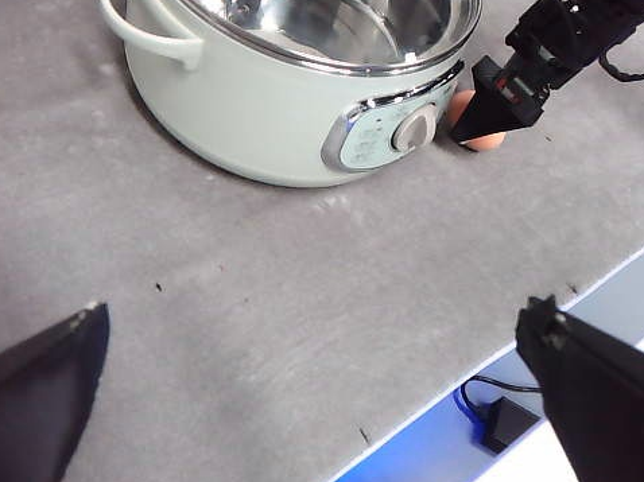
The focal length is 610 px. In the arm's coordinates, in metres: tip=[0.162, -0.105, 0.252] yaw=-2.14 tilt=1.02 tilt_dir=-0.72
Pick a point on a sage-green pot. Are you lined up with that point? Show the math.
Sage-green pot: pixel (282, 76)
Going straight down, the gripper lands: below the picture
Gap right in the picture ≈ 0.010 m
Gap up in the picture ≈ 0.214 m
Picture right, in the arm's axes = (cos(yaw), sin(yaw)) = (cos(-2.14), sin(-2.14)) = (-0.539, -0.842)
Picture up, in the arm's axes = (-sin(yaw), cos(yaw)) = (0.842, -0.539)
Move = gap right × picture right + gap up × picture up = 0.010 × (-0.539, -0.842) + 0.214 × (0.842, -0.539) = (0.175, -0.124) m
Target = tip + move = (0.162, -0.105) + (0.175, -0.124) = (0.337, -0.229) m
Length of the move = √(0.175² + (-0.124)²) = 0.214 m
Lined up (within 0.02 m)? 0.214 ≥ 0.02, so no
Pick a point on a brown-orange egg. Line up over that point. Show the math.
Brown-orange egg: pixel (484, 142)
Going straight down, the gripper lands: below the picture
Gap right in the picture ≈ 0.205 m
Gap up in the picture ≈ 0.297 m
Picture right, in the arm's axes = (cos(yaw), sin(yaw)) = (cos(-2.14), sin(-2.14)) = (-0.539, -0.842)
Picture up, in the arm's axes = (-sin(yaw), cos(yaw)) = (0.842, -0.539)
Move = gap right × picture right + gap up × picture up = 0.205 × (-0.539, -0.842) + 0.297 × (0.842, -0.539) = (0.140, -0.333) m
Target = tip + move = (0.162, -0.105) + (0.140, -0.333) = (0.302, -0.438) m
Length of the move = √(0.140² + (-0.333)²) = 0.361 m
Already lined up (within 0.02 m)? 0.361 ≥ 0.02, so no
